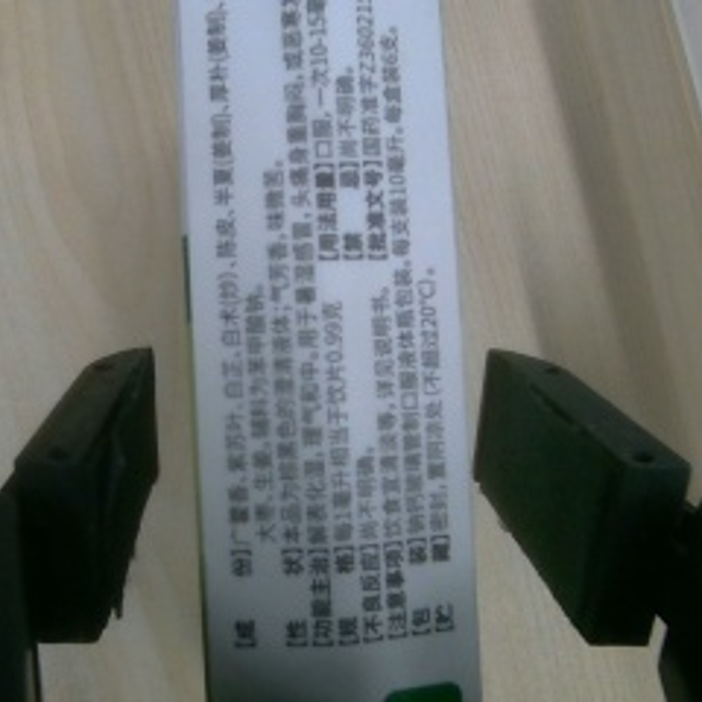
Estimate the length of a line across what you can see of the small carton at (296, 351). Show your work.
True span ~ 2.7 cm
Edges: (194, 357), (460, 344)
Span in pixels = sqrt((460 - 194)**2 + (357 - 344)**2) = 266 px
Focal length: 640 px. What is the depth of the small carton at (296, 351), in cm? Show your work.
Depth = focal length * true span / span in pixels = 640 * 2.7 / 266 = 6.5 cm
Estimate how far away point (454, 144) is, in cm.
15.7
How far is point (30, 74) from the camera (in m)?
0.153
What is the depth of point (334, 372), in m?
0.064
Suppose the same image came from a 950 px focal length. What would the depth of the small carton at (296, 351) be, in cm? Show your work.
Depth = focal length * true span / span in pixels = 950 * 2.7 / 266 = 9.6 cm
